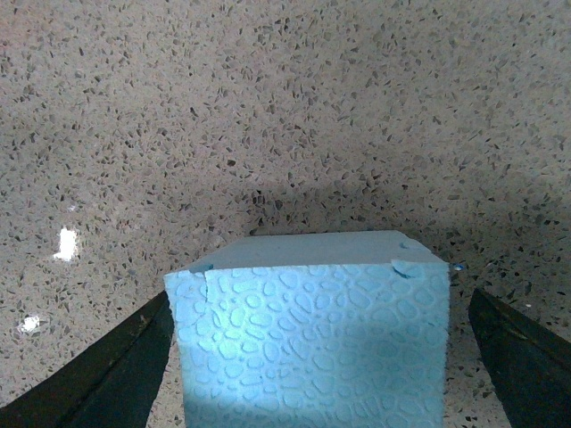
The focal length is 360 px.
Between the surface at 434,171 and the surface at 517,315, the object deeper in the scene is the surface at 434,171.
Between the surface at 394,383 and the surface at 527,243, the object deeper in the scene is the surface at 527,243.
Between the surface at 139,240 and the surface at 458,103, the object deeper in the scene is the surface at 139,240.
